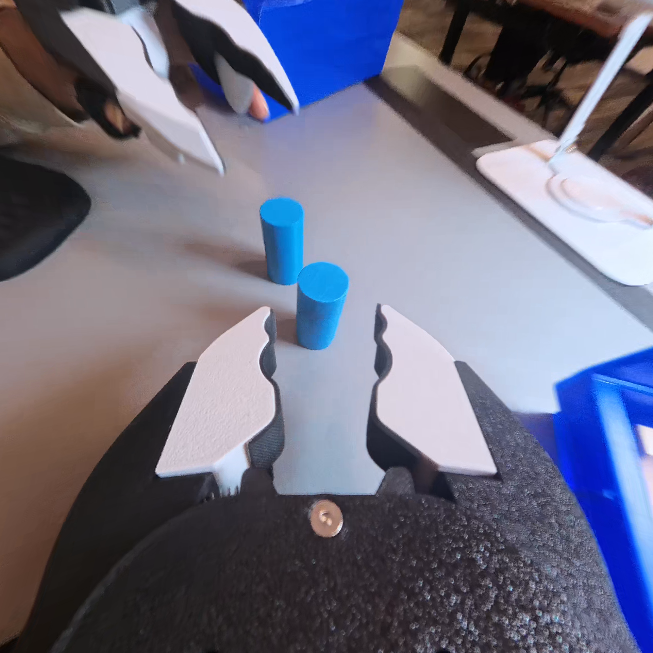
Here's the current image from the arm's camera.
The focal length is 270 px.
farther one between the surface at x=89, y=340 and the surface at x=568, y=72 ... the surface at x=568, y=72
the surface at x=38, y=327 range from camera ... 190 millimetres
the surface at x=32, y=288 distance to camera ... 204 millimetres
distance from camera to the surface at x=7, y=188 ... 225 millimetres
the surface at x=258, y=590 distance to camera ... 41 millimetres
